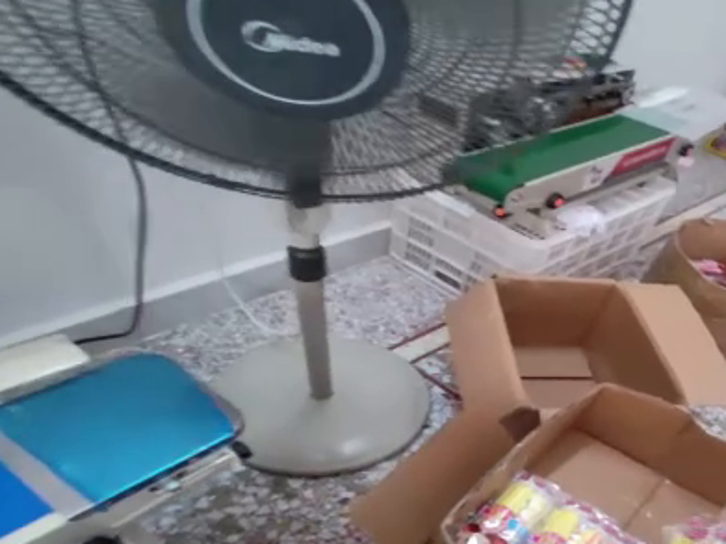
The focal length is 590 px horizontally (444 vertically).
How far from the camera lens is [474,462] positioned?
64.3cm

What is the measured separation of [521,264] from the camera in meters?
1.12

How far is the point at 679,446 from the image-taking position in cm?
60.8

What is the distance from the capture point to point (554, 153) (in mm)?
1241

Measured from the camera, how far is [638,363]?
1069mm

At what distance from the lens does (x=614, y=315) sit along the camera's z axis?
109.8 centimetres

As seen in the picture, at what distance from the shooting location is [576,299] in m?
1.09

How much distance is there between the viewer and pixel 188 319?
4.207 feet

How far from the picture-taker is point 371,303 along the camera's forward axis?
52.88 inches
